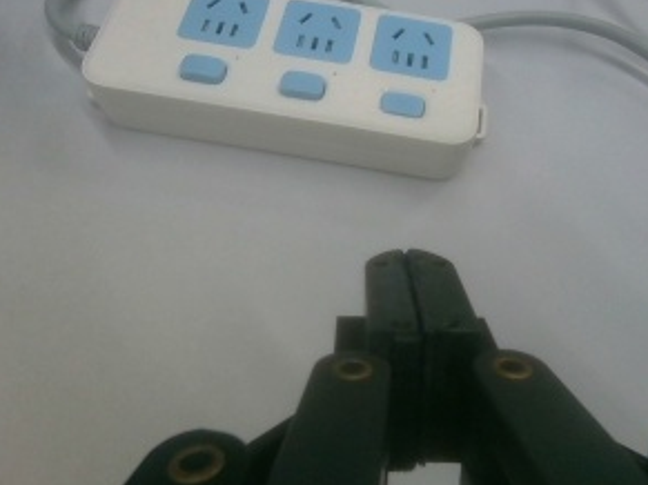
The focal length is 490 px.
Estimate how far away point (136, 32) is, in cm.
20.8
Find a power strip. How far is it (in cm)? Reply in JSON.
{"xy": [286, 74], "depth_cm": 20.2}
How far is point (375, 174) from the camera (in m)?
0.22
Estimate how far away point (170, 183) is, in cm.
21.3
